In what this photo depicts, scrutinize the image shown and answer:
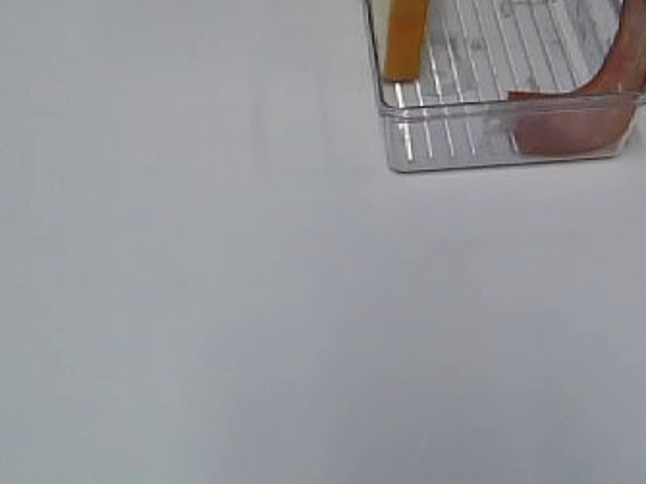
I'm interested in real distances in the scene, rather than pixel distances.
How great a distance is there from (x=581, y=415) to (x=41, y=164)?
0.292 metres

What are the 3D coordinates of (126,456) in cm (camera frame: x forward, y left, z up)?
(39.5, 7.9, -8.6)

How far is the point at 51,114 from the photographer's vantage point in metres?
0.518

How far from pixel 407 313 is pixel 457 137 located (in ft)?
0.315

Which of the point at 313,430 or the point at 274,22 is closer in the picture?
the point at 313,430

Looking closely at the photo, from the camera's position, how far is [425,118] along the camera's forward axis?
1.478 ft

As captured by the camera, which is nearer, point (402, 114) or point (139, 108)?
point (402, 114)

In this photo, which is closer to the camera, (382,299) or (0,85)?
(382,299)

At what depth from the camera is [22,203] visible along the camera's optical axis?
18.89 inches

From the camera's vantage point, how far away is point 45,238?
466mm

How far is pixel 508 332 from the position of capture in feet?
1.391

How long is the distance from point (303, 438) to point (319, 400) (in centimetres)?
1.9

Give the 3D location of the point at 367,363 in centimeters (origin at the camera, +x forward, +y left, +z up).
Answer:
(41.6, -1.9, -5.3)

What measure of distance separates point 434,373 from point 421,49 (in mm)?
184

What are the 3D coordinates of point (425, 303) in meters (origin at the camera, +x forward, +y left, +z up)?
(0.435, -0.047, -0.028)

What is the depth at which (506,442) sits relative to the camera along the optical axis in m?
0.392

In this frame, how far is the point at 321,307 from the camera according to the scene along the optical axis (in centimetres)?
43.5

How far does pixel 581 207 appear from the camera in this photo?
1.532 ft

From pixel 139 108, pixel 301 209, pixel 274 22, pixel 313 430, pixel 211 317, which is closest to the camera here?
pixel 313 430

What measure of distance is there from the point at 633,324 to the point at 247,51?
0.264 metres

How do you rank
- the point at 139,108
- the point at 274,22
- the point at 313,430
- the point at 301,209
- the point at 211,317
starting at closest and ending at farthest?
the point at 313,430
the point at 211,317
the point at 301,209
the point at 139,108
the point at 274,22

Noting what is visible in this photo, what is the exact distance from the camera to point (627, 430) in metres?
0.392

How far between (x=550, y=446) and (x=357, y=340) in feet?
0.307
